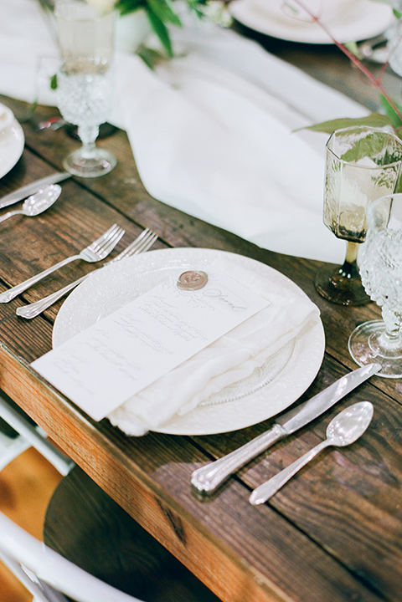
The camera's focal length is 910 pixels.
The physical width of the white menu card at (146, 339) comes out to 3.8 inches.
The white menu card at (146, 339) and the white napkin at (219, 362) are 3.1 inches apart.
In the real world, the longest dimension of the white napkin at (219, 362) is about 8.5 inches.
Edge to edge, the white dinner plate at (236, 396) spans 9.5 inches.
